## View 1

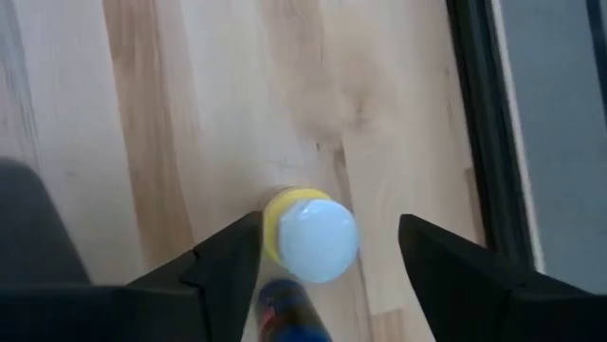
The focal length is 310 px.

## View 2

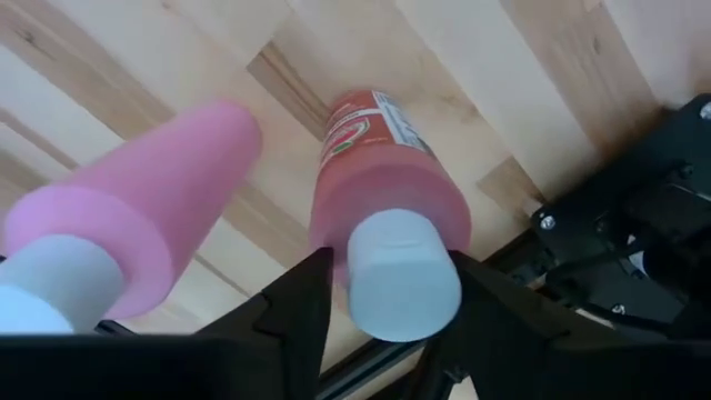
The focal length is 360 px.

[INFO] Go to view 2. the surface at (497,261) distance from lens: 26.2cm.
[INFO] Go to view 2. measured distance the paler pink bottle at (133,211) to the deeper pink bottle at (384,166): 7.3cm.
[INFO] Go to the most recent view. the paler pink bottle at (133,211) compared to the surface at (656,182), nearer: The paler pink bottle at (133,211).
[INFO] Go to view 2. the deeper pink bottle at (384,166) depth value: 10.4cm.
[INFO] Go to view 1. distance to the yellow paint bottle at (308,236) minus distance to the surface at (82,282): -7.6cm.
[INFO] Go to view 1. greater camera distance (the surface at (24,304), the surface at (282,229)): The surface at (282,229).
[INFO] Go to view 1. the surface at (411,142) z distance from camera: 20.8cm.
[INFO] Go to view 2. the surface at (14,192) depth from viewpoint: 24.0cm.
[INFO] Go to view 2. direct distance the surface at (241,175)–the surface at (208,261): 11.4cm.
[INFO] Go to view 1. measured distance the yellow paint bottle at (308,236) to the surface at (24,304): 6.6cm.
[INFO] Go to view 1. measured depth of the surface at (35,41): 16.7cm.
